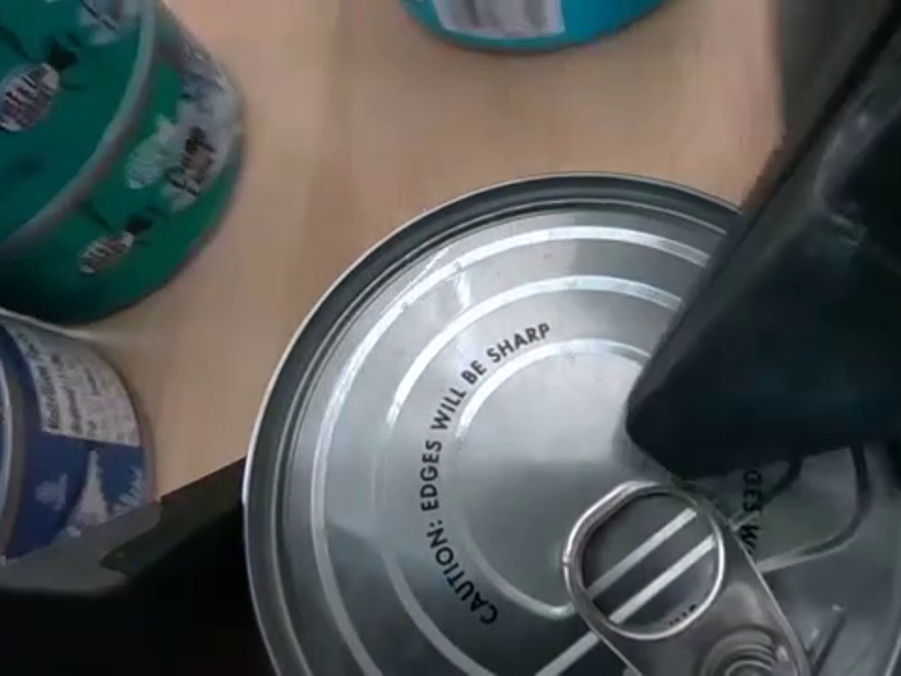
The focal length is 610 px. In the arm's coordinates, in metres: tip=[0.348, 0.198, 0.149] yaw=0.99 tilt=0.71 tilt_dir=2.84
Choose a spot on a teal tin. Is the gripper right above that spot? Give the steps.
Teal tin: pixel (530, 36)
Going straight down, the gripper lands at: (577, 450)
Gap right in the image ≈ -0.008 m
Gap up in the image ≈ 0.099 m
Image right, in the arm's axes = (cos(yaw), sin(yaw)) = (cos(0.99), sin(0.99)) = (0.549, 0.836)
Image up, in the arm's axes = (-sin(yaw), cos(yaw)) = (-0.836, 0.549)
Move = gap right · image right + gap up · image up = -0.008 · (0.549, 0.836) + 0.099 · (-0.836, 0.549) = (-0.087, 0.048) m
Target = tip + move = (0.348, 0.198) + (-0.087, 0.048) = (0.261, 0.246) m
Length of the move = √((-0.087)² + 0.048²) = 0.099 m
Lined up (within 0.02 m)? 0.099 ≥ 0.02, so no
